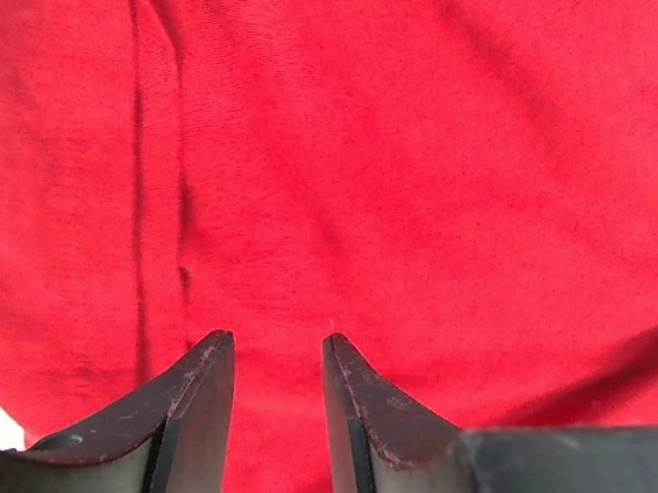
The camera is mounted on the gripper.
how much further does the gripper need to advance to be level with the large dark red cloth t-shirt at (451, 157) 0.067 meters
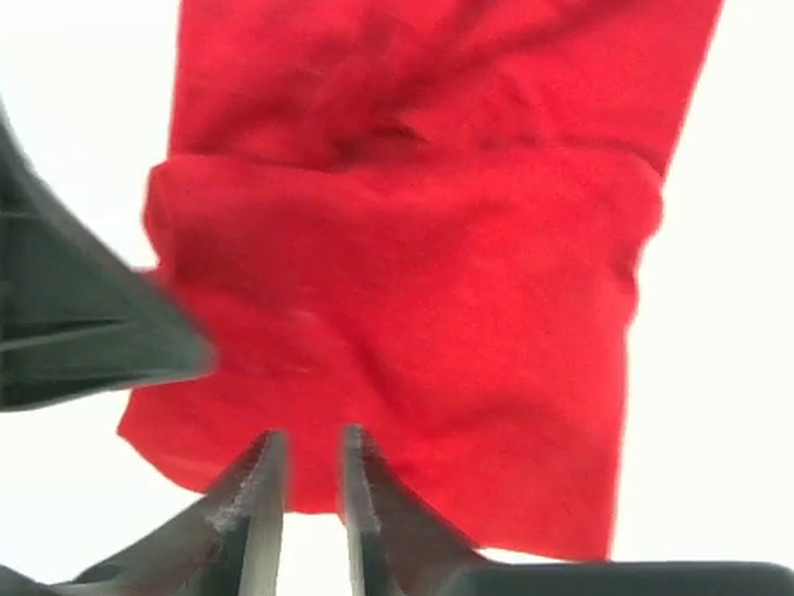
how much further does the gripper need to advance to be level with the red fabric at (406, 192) 0.139 meters
